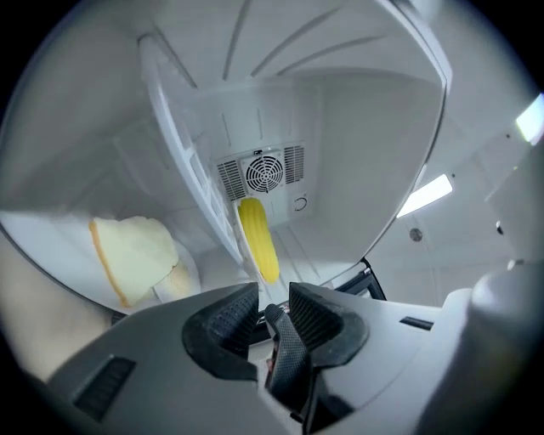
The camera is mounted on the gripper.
(1) For this image, determine the depth of the spot at (x=333, y=209). No need to be exact.
Solution: In this image, the depth of the spot at (x=333, y=209) is roughly 0.29 m.
(2) In this picture, how far from the camera is the spot at (x=202, y=122)? No need to be exact.
Solution: The spot at (x=202, y=122) lies at roughly 0.16 m from the camera.
(3) Work out how far the yellow corn cob seen at (x=257, y=238) is from the camera's viewpoint. No need to be exact.
Solution: The yellow corn cob seen at (x=257, y=238) appears at a camera distance of 0.20 m.
(4) Work out how far the yellow corn cob seen at (x=257, y=238) is from the spot at (x=202, y=122). No need to be exact.
Solution: The direct distance between the yellow corn cob seen at (x=257, y=238) and the spot at (x=202, y=122) works out to 0.20 m.
